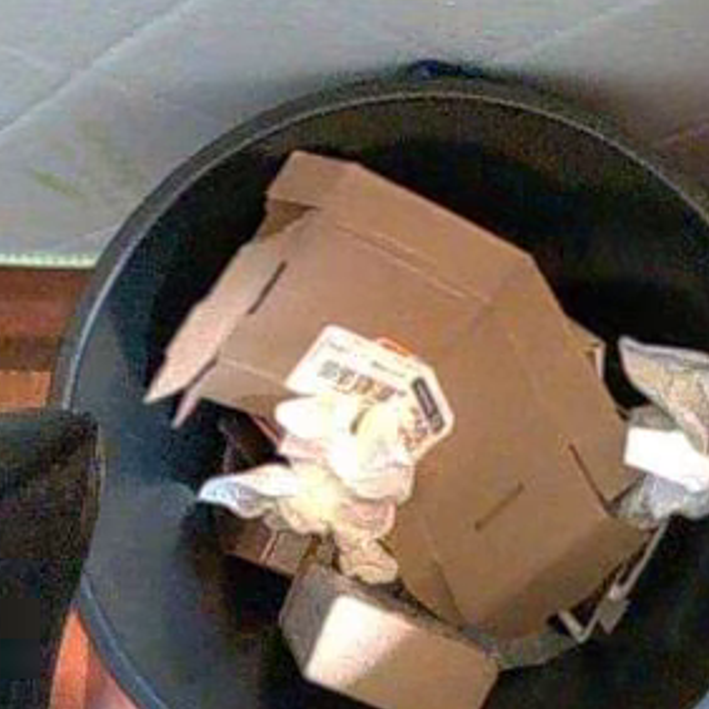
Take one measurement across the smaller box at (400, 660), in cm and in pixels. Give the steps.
Real size ≈ 11.1 cm
Edges: (283, 608), (485, 698)
Size in the image = √((485 − 283)² + (698 − 608)²) = 221 px
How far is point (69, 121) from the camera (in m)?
0.44
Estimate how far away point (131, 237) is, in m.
0.39
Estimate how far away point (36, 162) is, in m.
0.49
